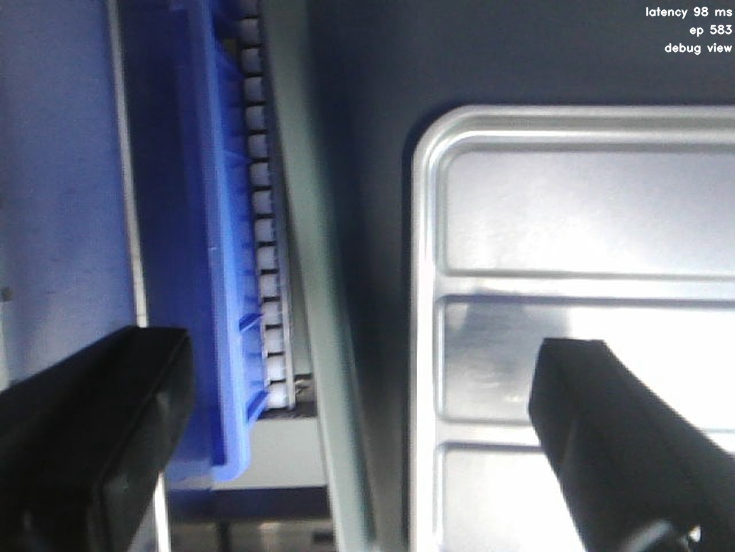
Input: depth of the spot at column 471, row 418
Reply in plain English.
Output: 16.6 cm from the camera.
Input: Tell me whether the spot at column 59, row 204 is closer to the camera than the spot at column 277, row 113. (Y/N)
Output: N
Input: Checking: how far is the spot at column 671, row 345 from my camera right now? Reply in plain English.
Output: Roughly 15.6 cm from the viewpoint.
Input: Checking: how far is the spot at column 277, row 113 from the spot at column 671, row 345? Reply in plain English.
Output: I'd say 12.5 cm.
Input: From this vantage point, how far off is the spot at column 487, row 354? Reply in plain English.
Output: 16.4 cm.
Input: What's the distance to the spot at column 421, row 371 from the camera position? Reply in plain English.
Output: Around 16.4 cm.
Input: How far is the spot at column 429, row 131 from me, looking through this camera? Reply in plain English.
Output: 15.4 cm or so.
